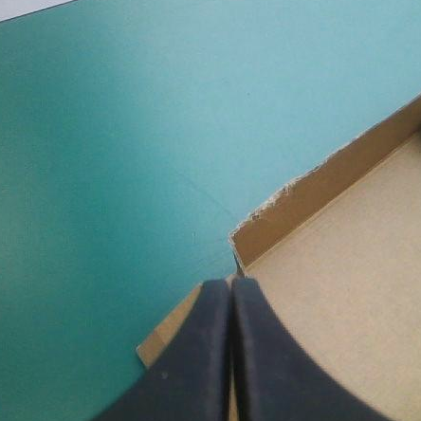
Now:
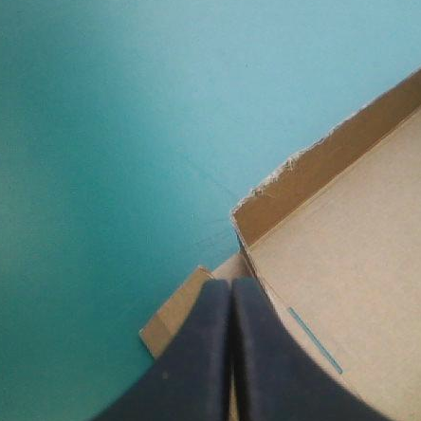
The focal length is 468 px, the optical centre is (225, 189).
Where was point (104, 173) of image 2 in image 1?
[106, 190]
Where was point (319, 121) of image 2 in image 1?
[315, 147]
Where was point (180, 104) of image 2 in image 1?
[183, 126]
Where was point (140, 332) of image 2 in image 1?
[138, 348]
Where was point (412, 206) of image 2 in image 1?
[404, 232]
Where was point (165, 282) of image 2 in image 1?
[162, 298]
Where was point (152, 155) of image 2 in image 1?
[153, 173]
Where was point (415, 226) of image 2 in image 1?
[406, 251]
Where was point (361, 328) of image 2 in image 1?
[353, 349]
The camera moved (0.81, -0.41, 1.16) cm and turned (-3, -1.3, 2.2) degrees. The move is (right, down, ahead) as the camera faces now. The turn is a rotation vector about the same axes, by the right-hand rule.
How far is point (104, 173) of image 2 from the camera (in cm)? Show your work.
Same point in image 1: (106, 190)
Lens distortion: small
With the camera's turn undone = (106, 190) rotated by (3, 1.3, -2.2) degrees = (117, 170)
Parallax in x = 117 - 104 = 13 px
Pixels from centre = 117 - 225 = -108 px
Depth = (focal length * move right - pixels from centre * move ahead) / parallax = (468 * 0.81 - (-108) * 1.16) / 13 = (379.08 - (-125.28)) / 13 = 504.36 / 13 = 38.8 cm
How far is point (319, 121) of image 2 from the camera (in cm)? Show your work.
Same point in image 1: (315, 147)
Lens distortion: small
With the camera's turn undone = (315, 147) rotated by (3, 1.3, -2.2) degrees = (324, 118)
Parallax in x = 324 - 319 = 5 px, too small to triangulate
Depth: about 39.4 cm
